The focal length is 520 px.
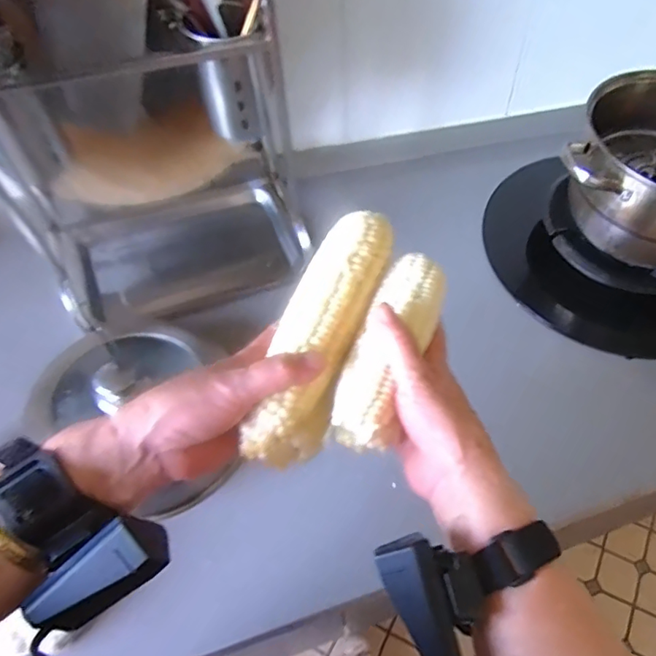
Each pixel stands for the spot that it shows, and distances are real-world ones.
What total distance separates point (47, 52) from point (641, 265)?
29.28 inches

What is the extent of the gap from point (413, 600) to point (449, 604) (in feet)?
0.06

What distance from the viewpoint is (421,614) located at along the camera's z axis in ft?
0.80

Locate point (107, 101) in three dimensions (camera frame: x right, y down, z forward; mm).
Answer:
(-243, -250, 677)

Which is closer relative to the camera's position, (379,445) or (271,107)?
(379,445)

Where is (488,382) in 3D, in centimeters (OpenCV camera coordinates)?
(28.1, 9.8, 87.4)

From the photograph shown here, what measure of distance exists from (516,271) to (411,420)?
634mm

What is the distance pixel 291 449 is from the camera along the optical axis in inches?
13.93

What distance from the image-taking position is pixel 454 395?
0.30 meters

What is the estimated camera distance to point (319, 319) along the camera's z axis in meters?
0.33

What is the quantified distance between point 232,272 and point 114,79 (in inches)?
18.44

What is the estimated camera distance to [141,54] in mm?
633

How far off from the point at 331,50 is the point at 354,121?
0.12m

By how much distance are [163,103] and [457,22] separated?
1.516ft

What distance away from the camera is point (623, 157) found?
75.7cm

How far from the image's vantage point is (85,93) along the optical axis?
0.66 metres

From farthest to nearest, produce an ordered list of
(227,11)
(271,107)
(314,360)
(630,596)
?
(630,596), (271,107), (227,11), (314,360)

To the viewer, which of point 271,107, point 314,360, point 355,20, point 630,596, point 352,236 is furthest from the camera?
point 630,596

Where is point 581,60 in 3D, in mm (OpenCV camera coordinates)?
(448, -462, 924)

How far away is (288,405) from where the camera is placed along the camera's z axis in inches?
12.39

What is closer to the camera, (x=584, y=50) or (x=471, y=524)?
(x=471, y=524)

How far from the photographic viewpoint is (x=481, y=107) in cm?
94.9
